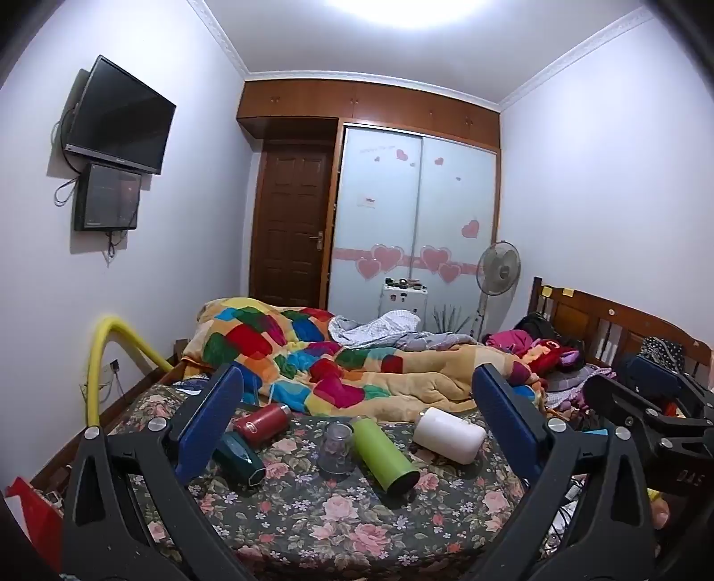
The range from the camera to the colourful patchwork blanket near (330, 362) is 36.7 inches.
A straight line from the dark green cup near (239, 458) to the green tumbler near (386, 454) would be 9.7 inches long.
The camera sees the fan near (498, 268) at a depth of 73.4 inches.
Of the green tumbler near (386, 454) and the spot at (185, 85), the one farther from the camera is the spot at (185, 85).
